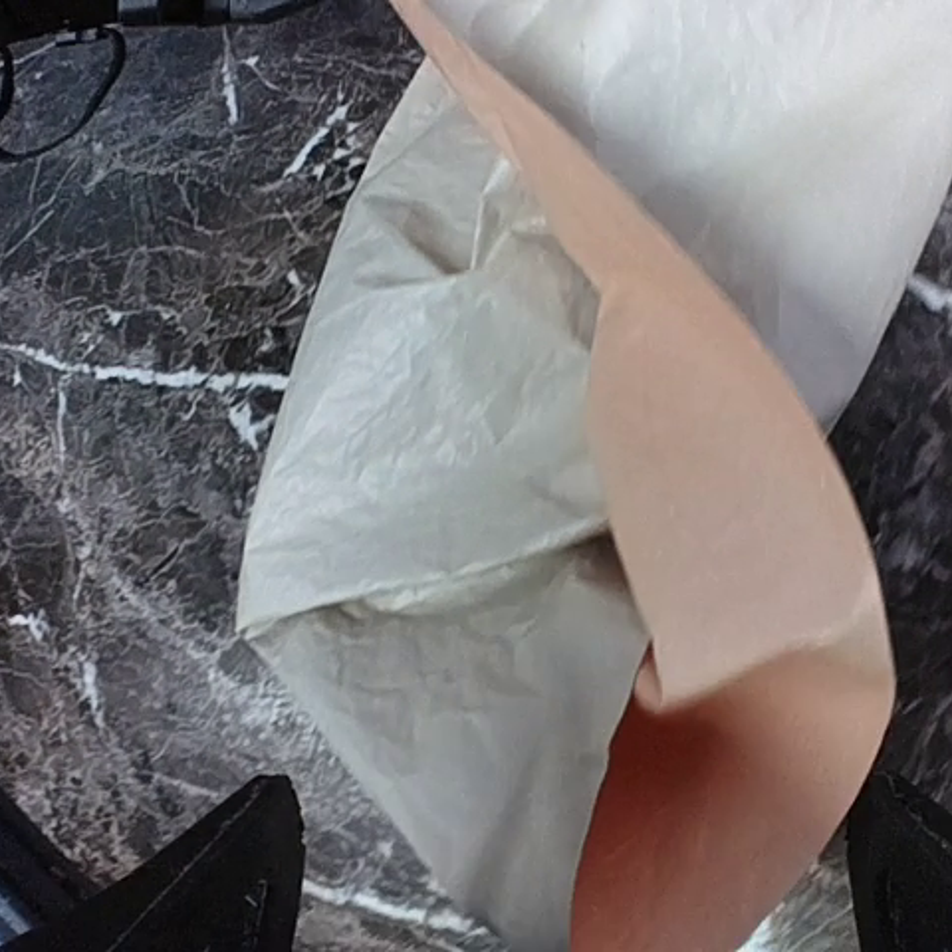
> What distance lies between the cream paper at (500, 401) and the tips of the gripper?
Approximately 0.109 m
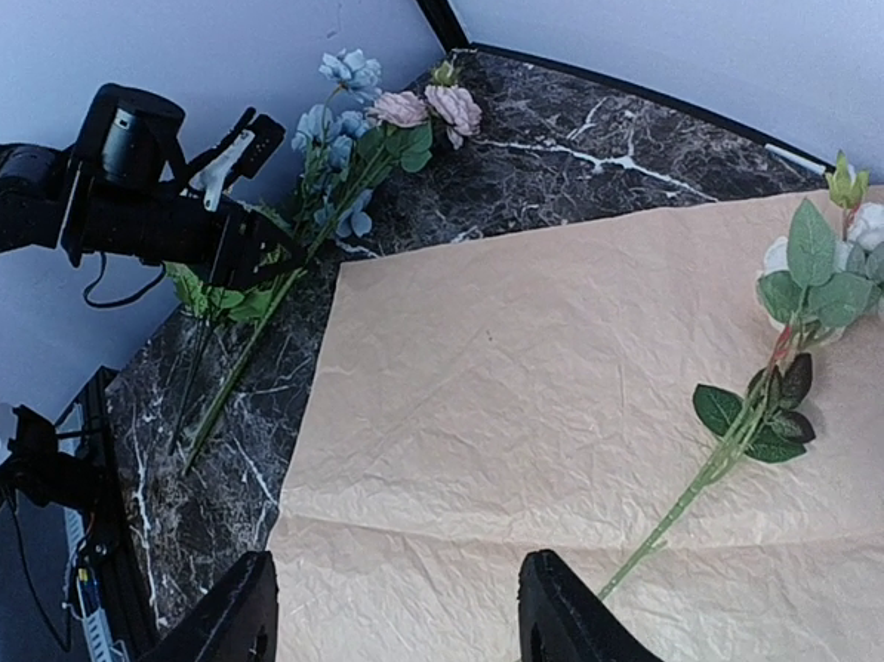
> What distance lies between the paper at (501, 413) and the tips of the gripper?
Approximately 0.265 m
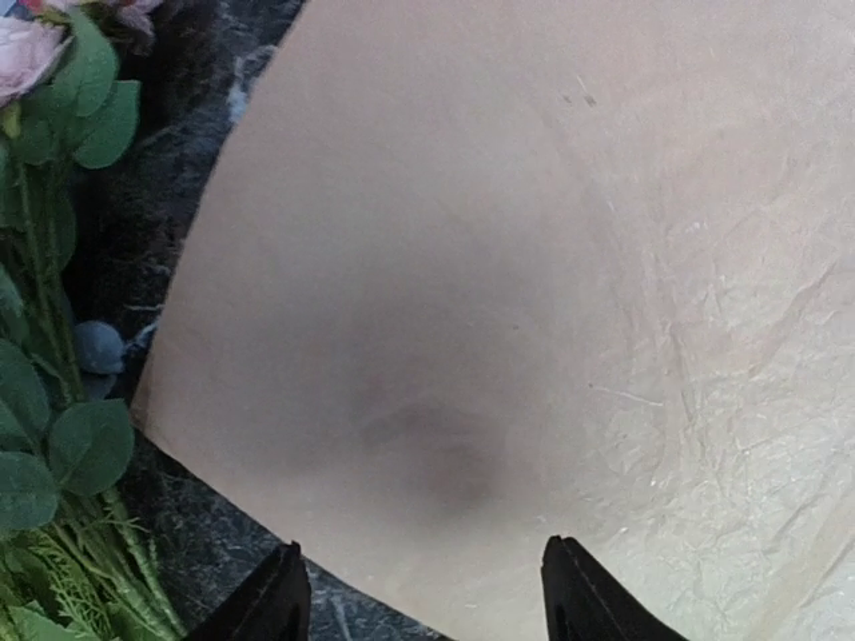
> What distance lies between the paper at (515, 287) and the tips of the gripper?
Approximately 0.073 m
